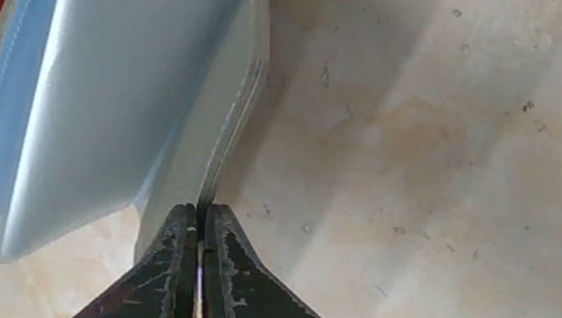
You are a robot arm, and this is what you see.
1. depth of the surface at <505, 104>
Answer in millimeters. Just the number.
178
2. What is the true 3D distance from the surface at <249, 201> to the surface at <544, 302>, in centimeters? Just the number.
9
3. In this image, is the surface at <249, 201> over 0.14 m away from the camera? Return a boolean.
true
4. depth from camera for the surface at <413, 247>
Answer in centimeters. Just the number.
20
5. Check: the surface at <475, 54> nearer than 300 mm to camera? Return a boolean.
true
